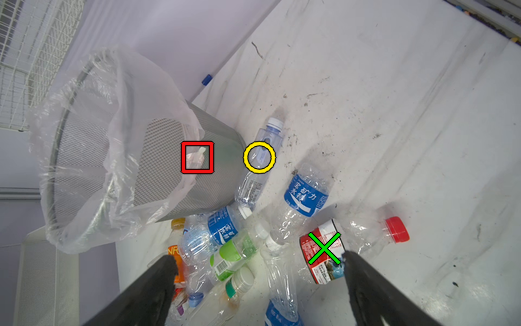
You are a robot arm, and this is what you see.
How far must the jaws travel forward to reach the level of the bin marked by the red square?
18.7 cm
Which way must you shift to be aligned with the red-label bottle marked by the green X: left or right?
right
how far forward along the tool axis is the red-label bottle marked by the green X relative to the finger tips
13.7 cm
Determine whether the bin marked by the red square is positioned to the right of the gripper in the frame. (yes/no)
no
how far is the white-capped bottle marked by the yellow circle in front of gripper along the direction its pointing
27.7 cm
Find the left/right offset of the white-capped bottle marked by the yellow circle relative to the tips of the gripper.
0.8 cm right
